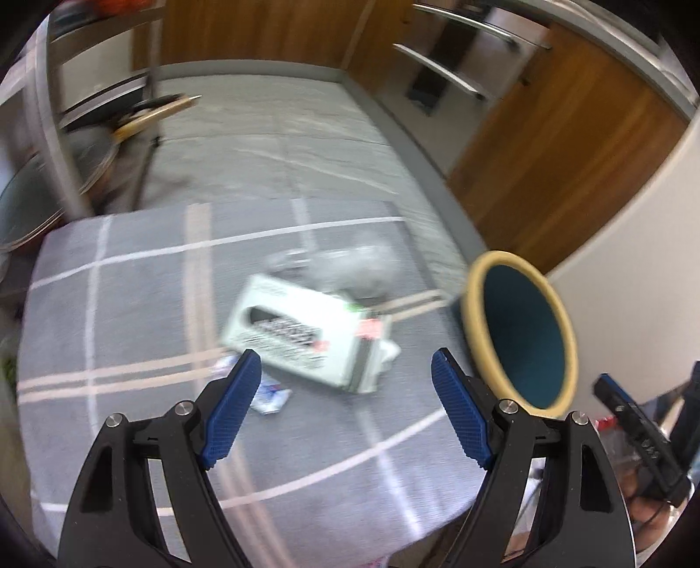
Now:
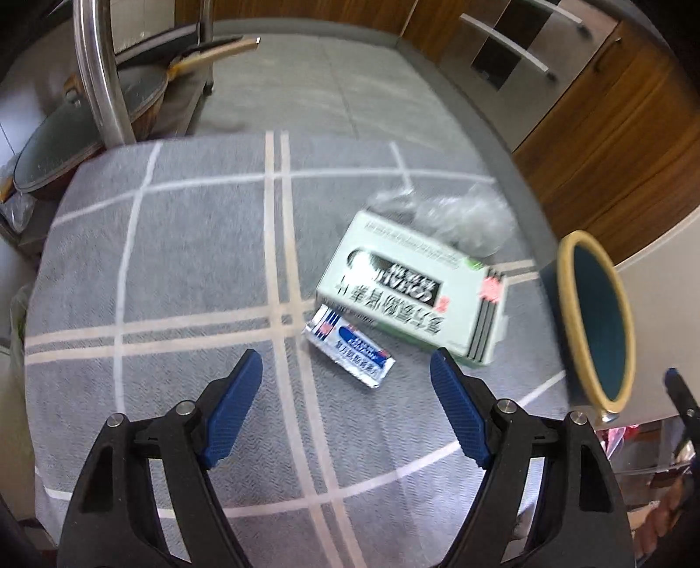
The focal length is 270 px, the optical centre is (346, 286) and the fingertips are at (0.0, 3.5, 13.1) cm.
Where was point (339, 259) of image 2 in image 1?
[235, 316]
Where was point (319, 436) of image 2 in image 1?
[237, 450]
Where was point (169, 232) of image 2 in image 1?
[120, 297]
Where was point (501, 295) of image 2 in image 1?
[381, 332]
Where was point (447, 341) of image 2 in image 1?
[328, 375]
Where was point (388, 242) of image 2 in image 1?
[274, 298]
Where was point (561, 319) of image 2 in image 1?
[469, 341]
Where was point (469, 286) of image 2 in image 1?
[346, 328]
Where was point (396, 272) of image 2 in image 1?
[282, 322]
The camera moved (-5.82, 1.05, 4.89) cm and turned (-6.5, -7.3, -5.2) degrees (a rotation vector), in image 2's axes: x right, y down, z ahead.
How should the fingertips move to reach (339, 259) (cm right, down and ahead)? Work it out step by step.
Same point in image 1: (235, 316)
Lens distortion: too large to triangulate
Estimated depth ≈ 17.3 cm
Right of the camera = (x − centre x) × depth / focal length = (339 − 346) × 17.3 / 270 = -0.4 cm
Down from the camera = (y − centre y) × depth / focal length = (259 − 286) × 17.3 / 270 = -1.7 cm
From the fingertips = (right, down, depth) − fingertips = (-0.4, -1.7, 17.3) − (0.0, 3.5, 13.1) = (-0.4, -5.2, 4.2) cm
Between the fingers? no
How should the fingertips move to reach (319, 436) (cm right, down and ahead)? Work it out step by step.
Same point in image 1: (237, 450)
Lens distortion: too large to triangulate
Estimated depth ≈ 14.6 cm
Right of the camera ≈ -1.6 cm
Down from the camera ≈ 9.1 cm
From the fingertips = (right, down, depth) − fingertips = (-1.6, 9.1, 14.6) − (0.0, 3.5, 13.1) = (-1.6, 5.6, 1.5) cm
Between the fingers? no
